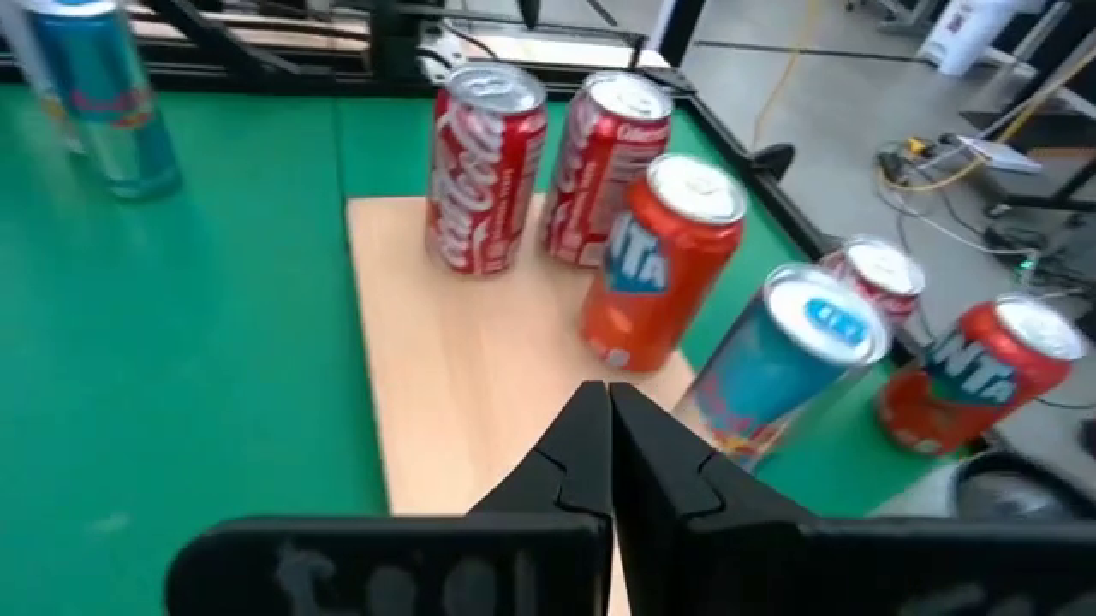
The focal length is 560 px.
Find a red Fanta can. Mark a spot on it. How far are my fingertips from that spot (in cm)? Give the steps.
Where the fingertips would meet: pixel (608, 406), depth ≈ 10.9 cm
Red Fanta can: pixel (999, 360), depth ≈ 34.4 cm
Ahead = object depth - fingertip depth = 34.4 - 10.9 = 23.5 cm
Right of the fingertips ≈ 26.8 cm
Down from the fingertips ≈ 1.2 cm
Distance = sqrt(ahead^2 + right^2 + down^2) = sqrt(23.5^2 + 26.8^2 + 1.2^2) = 35.7 cm
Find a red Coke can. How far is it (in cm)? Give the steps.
Pixel: (869, 262)
Opposite edges: (843, 242), (915, 303)
Apparent size = sqrt((915 - 843)^2 + (303 - 242)^2) = 94 px
Actual size ≈ 5.7 cm
Depth = focal length * actual size / apparent size = 560 * 5.7 / 94 = 34.0 cm
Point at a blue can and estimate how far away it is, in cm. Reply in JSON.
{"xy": [77, 26], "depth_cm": 32.3}
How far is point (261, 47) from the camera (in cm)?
56.4
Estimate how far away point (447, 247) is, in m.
0.360
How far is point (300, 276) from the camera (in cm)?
39.9
